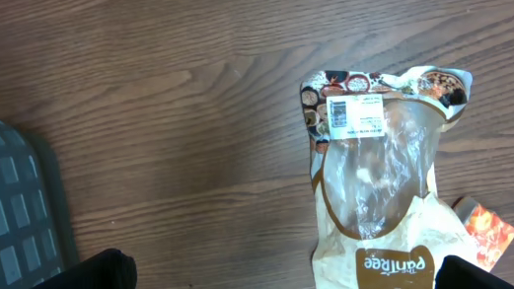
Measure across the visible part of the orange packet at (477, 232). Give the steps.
Actual size ≈ 5.2 cm
Edges: (458, 217), (503, 252)
Size in the image = √((503 - 458)² + (252 - 217)²) = 57 px
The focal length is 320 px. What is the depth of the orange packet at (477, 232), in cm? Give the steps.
Depth = focal length × actual size / size in the image = 320 × 5.2 / 57 = 29.2 cm
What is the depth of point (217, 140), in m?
0.322
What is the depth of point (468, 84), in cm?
26.3
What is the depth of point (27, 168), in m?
0.271
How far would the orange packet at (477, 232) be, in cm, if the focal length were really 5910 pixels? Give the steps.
Depth = focal length × actual size / size in the image = 5910 × 5.2 / 57 = 539.2 cm
